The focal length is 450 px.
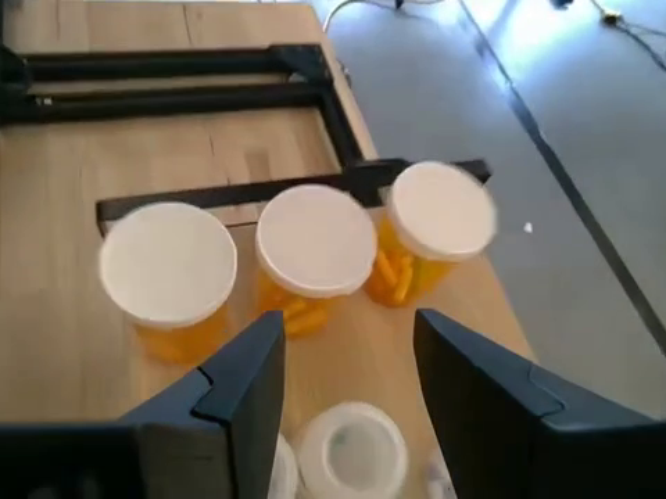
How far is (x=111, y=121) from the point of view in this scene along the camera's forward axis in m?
0.422

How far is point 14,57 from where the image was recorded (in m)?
0.389

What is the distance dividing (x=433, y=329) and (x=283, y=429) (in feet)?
0.402

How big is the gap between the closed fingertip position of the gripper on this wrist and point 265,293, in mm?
80

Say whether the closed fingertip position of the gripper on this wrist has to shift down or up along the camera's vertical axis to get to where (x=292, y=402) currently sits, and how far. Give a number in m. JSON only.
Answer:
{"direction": "down", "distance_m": 0.049}

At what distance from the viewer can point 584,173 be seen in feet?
6.146

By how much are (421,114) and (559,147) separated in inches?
24.28

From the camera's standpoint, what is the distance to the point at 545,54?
2.239m

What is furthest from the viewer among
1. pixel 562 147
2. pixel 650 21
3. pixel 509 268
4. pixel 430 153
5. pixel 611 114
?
pixel 650 21

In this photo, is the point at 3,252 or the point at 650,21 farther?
the point at 650,21

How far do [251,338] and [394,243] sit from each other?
116mm

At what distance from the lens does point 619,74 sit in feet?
7.531

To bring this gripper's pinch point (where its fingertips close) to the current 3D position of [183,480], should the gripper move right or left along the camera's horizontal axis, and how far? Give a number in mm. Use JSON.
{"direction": "left", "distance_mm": 20}

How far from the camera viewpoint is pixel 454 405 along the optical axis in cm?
8.4

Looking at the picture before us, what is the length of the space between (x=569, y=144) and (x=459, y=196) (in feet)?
6.700

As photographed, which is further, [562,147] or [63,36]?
[562,147]

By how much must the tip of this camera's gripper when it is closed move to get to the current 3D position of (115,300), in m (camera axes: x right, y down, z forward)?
(-0.074, -0.003, 0.029)

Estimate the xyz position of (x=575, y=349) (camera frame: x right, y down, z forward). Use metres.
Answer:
(0.771, 0.321, 1.454)

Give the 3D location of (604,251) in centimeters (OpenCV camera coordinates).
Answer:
(100.2, 0.7, 169.1)

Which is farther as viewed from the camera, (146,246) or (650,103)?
(650,103)

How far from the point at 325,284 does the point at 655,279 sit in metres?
1.937

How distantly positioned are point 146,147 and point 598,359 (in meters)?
1.528

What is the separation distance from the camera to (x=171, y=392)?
64 millimetres

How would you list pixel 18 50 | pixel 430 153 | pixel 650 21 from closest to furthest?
pixel 18 50, pixel 430 153, pixel 650 21

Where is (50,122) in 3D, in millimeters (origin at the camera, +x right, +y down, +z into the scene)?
(-263, -118, 404)

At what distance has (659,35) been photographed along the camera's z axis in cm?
256.2

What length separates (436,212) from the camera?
18.4 cm
